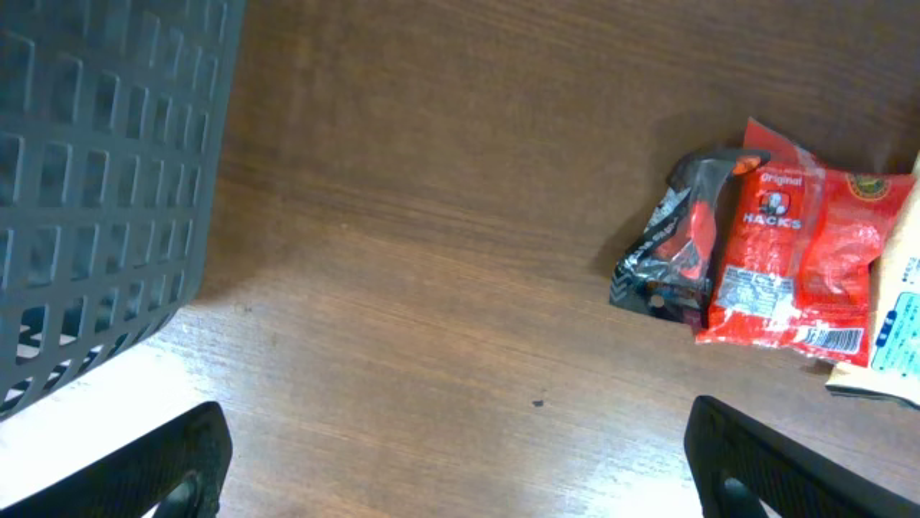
viewer distance to the barcode: 322 mm
sideways alignment to the barcode: 263 mm to the right
